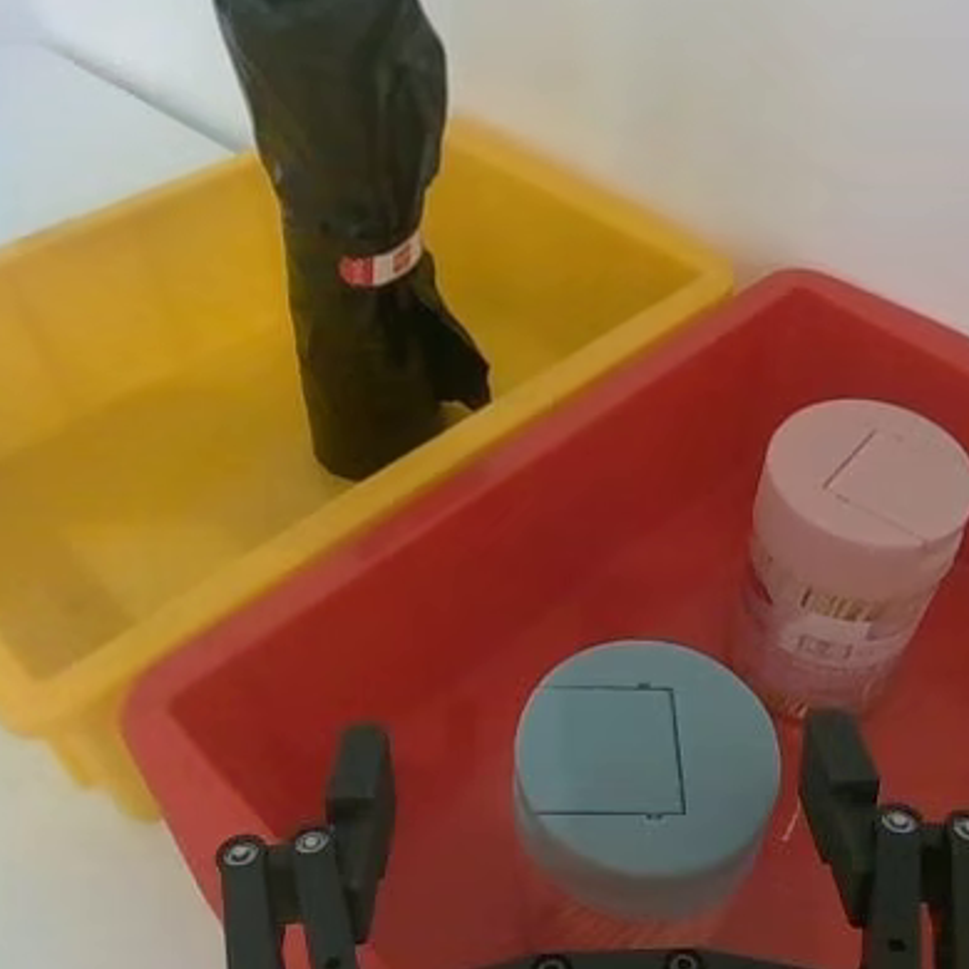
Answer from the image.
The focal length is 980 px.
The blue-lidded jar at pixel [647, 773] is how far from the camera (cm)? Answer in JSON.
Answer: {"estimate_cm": 17}
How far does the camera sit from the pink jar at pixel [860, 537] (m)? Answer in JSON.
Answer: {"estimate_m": 0.22}
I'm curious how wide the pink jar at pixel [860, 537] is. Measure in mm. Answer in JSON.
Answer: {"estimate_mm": 46}
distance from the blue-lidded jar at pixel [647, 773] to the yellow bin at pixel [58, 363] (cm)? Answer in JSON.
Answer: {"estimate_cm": 27}
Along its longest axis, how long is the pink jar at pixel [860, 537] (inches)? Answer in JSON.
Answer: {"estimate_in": 3}
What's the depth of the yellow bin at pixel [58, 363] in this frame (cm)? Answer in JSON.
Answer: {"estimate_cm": 34}
